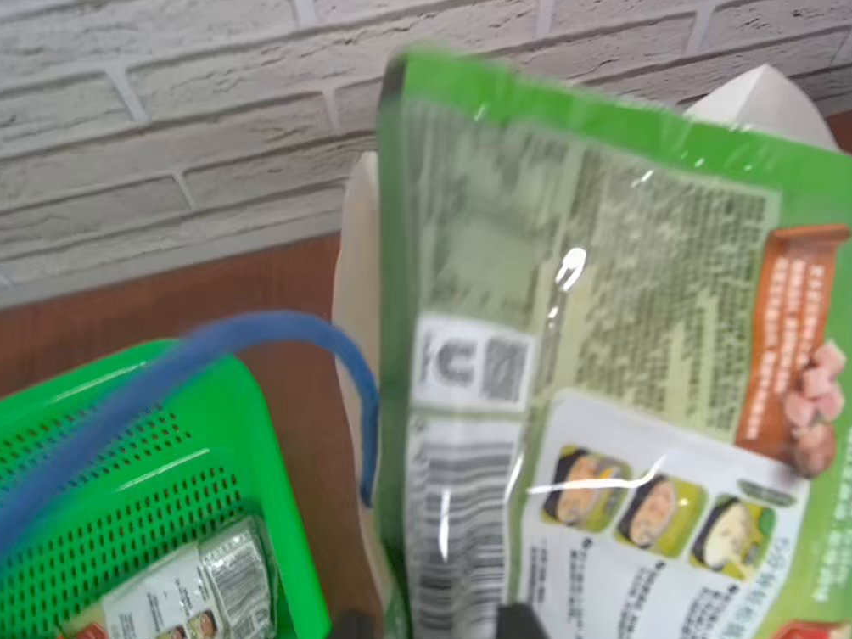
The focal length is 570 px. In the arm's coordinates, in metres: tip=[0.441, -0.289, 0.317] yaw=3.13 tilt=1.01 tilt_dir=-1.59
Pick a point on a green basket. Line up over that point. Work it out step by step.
Green basket: pixel (193, 469)
Spot straight below the gripper: (439, 623)
Offset right in the image: about -0.178 m
Offset up in the image: about 0.108 m
Image right, in the arm's axes = (cos(yaw), sin(yaw)) = (cos(3.13), sin(3.13)) = (-1.000, 0.012)
Image up, in the arm's axes = (-sin(yaw), cos(yaw)) = (-0.012, -1.000)
Move = offset right * image right + offset up * image up = -0.178 * (-1.000, 0.012) + 0.108 * (-0.012, -1.000) = (0.177, -0.110) m
Target = tip + move = (0.441, -0.289) + (0.177, -0.110) = (0.618, -0.399) m
Distance to move = sqrt(0.177^2 + (-0.110)^2) = 0.208 m
Lined up already (within 0.02 m)? 0.208 >= 0.02, so no
